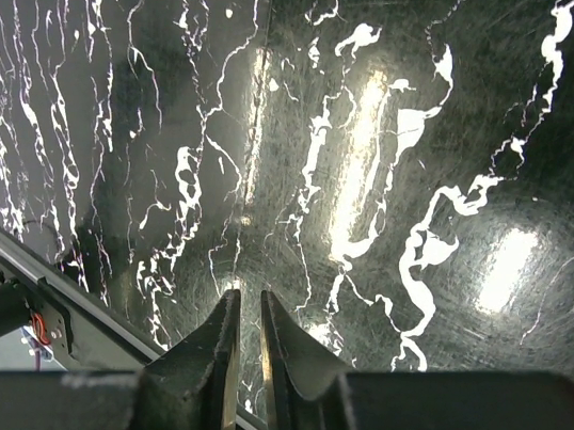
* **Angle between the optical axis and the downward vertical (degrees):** 37
